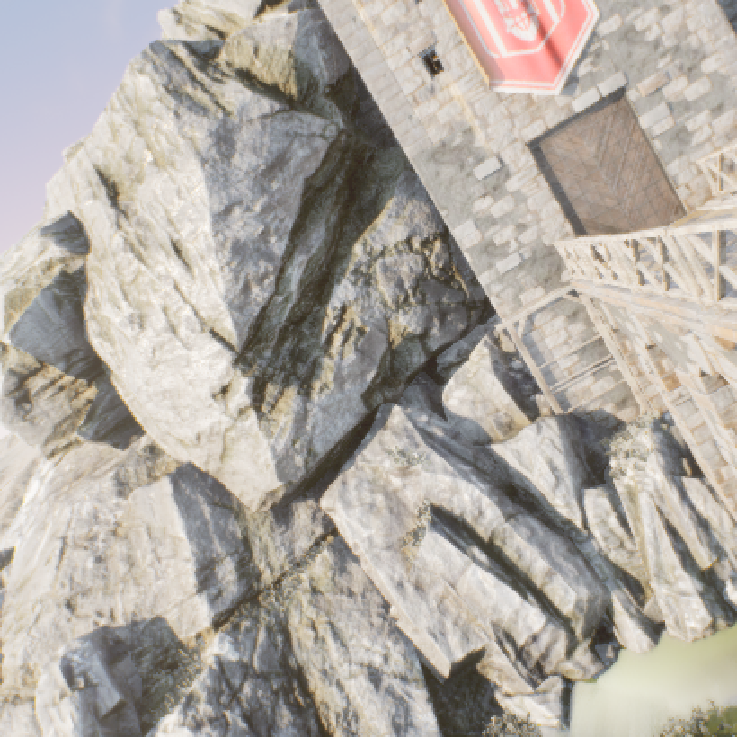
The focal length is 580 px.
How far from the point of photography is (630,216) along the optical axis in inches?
612

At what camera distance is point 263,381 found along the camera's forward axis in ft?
57.3

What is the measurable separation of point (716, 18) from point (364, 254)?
37.7 ft

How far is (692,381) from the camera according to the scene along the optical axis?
10.1 m

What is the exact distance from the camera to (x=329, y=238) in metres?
17.9

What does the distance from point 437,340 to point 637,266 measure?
9.63 m

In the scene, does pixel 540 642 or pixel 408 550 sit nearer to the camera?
pixel 540 642

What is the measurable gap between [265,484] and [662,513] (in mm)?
11275

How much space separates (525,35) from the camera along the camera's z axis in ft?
48.3

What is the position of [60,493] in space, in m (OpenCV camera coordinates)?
(-11.78, 4.78, 23.86)

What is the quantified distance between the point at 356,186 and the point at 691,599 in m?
15.0

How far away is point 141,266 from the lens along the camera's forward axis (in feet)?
62.2

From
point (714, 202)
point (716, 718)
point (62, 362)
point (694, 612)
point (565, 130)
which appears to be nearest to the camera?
point (716, 718)

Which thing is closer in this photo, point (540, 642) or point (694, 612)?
point (694, 612)

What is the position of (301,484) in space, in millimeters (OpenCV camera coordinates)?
(-1970, 3526, 18114)

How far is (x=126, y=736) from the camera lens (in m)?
16.8

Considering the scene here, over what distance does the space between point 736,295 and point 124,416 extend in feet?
71.2

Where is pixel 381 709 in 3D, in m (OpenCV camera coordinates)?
(0.44, 8.84, 15.35)

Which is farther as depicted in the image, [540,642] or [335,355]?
[335,355]

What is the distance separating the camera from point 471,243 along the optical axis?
16.2 meters

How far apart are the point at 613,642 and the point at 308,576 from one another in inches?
342

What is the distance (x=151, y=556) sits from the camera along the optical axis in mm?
19429

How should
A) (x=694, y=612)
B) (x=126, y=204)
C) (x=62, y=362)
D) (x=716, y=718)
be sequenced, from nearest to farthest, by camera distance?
(x=716, y=718), (x=694, y=612), (x=126, y=204), (x=62, y=362)
